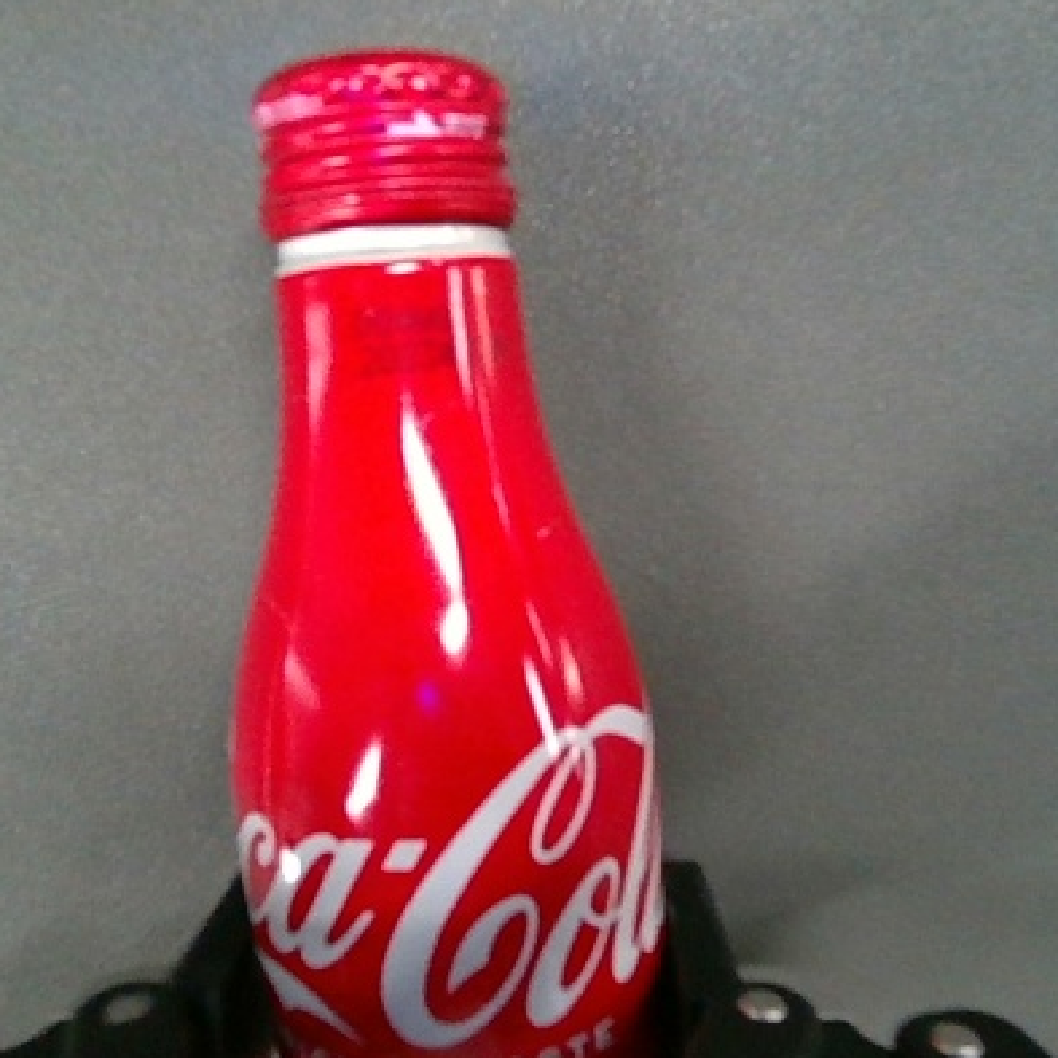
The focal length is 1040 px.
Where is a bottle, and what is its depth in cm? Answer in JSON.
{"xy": [441, 742], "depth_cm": 10.7}
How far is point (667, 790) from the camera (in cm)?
15.1
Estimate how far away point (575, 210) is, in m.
0.135
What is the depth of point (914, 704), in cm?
14.9
